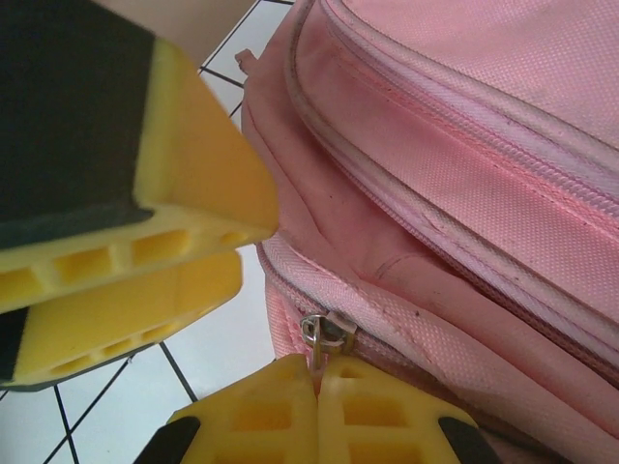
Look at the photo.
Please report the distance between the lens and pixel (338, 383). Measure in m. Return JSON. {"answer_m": 0.075}
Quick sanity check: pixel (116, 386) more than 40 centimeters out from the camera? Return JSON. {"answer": false}
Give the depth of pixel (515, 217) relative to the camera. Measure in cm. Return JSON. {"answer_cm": 8.0}
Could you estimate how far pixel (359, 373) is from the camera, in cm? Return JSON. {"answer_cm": 7.9}
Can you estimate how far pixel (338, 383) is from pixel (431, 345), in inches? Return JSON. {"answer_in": 0.8}
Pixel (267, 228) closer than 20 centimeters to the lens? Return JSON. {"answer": true}
